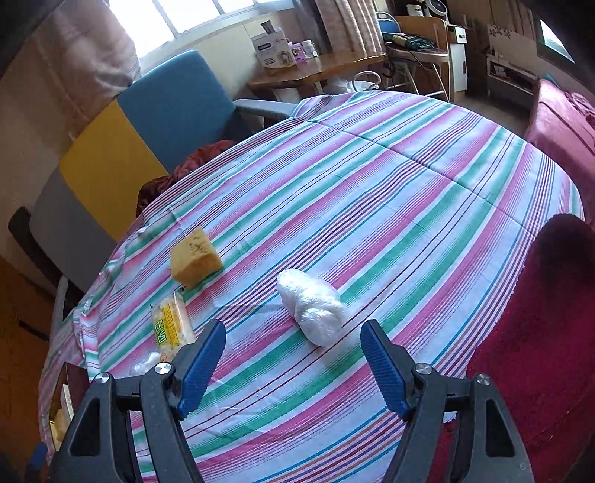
the yellow-green packet located at (172, 324) depth value (centimeters): 22.7
measured distance the white plastic-wrapped roll located at (311, 305) to the yellow-green packet located at (172, 324) (centimeters): 16.6
the side table located at (316, 73) range from camera (centimeters): 61.3
the spot at pixel (361, 120) camera range (centimeters): 36.5
the yellow cake located at (195, 258) → the small crumpled plastic wrap located at (145, 362) length (centimeters): 13.8
the yellow cake located at (195, 258) depth estimate (centimeters): 25.4
